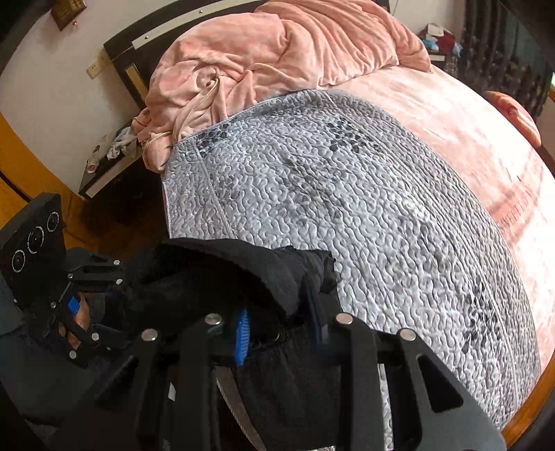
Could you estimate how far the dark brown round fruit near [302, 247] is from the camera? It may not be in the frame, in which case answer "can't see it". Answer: can't see it
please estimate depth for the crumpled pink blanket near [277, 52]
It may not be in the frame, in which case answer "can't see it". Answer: 53.7 centimeters or so.
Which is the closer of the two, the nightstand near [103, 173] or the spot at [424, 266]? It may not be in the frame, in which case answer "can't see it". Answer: That's the spot at [424, 266].
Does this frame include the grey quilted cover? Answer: Yes.
